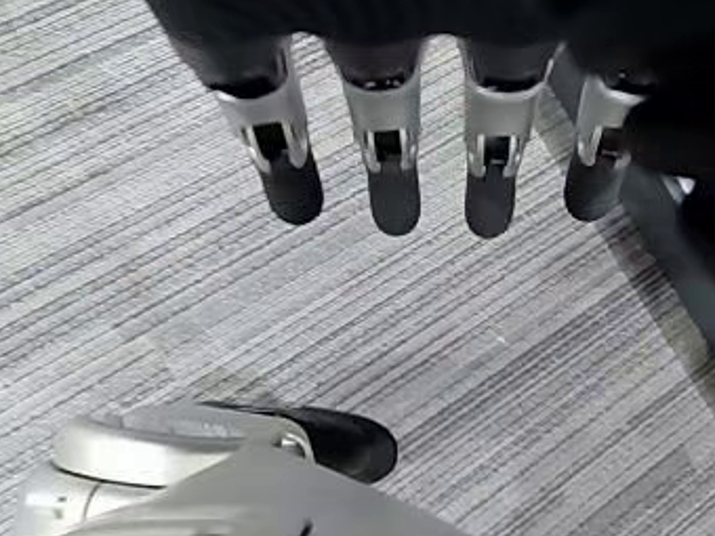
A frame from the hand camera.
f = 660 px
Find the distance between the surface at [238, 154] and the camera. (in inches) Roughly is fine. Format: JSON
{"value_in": 27}
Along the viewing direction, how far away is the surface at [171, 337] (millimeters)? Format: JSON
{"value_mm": 628}
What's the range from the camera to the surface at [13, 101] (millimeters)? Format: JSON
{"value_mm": 665}
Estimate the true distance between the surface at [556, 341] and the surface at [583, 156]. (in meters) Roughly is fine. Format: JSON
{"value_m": 0.55}
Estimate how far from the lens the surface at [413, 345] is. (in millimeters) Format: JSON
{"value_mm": 646}
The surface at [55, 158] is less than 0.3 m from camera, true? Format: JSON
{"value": false}
